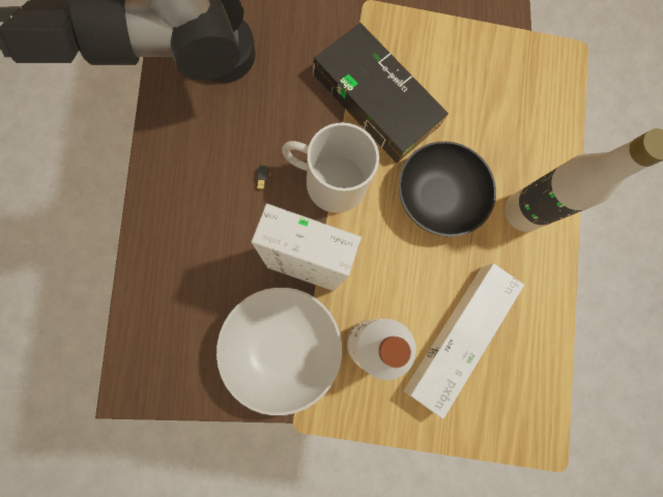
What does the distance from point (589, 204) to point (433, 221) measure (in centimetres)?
18.9

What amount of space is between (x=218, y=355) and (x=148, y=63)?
43.2cm

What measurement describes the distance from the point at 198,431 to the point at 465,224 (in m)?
1.211

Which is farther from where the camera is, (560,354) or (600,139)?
(600,139)

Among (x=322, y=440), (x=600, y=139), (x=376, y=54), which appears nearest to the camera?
(x=376, y=54)

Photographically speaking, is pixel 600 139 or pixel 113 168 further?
pixel 600 139

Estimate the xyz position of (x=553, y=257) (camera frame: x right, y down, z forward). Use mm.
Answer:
(317, 13, 591)

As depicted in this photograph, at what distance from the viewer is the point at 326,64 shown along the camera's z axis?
0.575 meters

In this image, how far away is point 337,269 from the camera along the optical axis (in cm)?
38.1

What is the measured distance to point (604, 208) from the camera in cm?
162.3

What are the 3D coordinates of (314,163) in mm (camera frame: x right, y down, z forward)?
(-24, -118, 571)

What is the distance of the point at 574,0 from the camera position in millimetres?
1786

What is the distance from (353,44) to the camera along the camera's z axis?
1.913 ft

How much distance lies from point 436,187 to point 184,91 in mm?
389

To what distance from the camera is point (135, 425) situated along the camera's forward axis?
137.1cm

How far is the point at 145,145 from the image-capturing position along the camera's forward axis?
22.81 inches

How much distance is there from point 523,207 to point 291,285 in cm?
32.6

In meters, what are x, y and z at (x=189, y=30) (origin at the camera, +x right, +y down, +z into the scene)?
(-0.148, -0.227, 0.430)

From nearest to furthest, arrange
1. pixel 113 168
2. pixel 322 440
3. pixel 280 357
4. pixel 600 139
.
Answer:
pixel 280 357 → pixel 322 440 → pixel 113 168 → pixel 600 139

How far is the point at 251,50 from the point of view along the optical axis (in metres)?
0.582

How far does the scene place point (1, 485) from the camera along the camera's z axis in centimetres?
131.4

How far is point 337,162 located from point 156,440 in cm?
123.4
